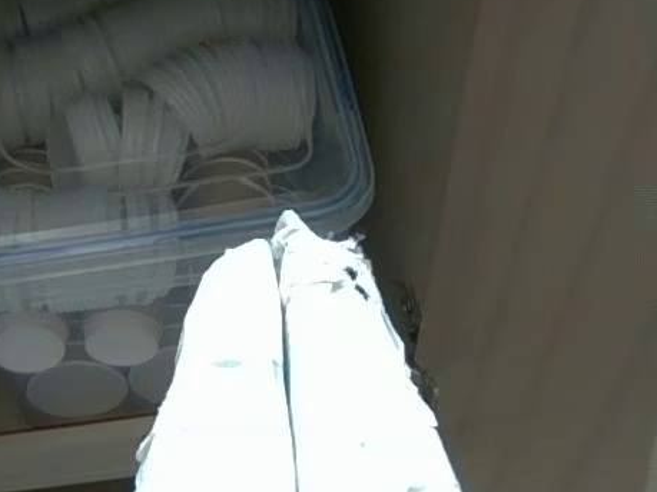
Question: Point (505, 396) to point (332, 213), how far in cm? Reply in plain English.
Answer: Looks like 15.3 cm.

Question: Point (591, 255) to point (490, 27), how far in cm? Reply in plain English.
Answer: Looks like 11.7 cm.

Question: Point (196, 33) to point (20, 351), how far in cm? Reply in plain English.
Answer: Looks like 27.1 cm.

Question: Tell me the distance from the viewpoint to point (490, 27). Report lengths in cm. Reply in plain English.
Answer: Its depth is about 42.9 cm.

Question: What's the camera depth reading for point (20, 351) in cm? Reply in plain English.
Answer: Roughly 64.0 cm from the viewpoint.

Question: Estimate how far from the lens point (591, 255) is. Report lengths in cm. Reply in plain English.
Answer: 37.7 cm from the camera.

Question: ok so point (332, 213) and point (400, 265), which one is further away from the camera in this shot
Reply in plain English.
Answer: point (400, 265)

